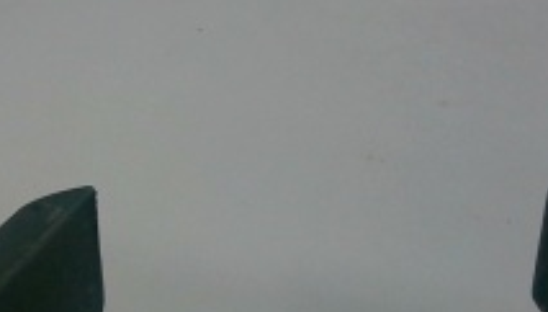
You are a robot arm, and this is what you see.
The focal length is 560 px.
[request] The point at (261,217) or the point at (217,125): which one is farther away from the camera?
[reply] the point at (217,125)
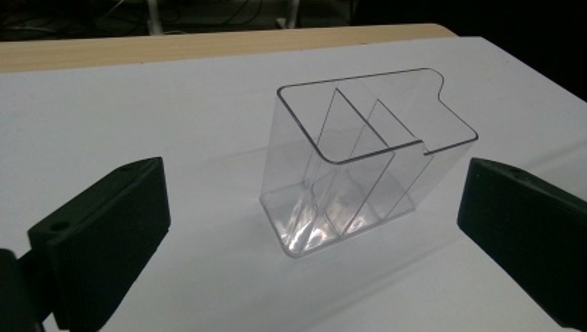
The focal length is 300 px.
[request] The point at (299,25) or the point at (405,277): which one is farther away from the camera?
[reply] the point at (299,25)
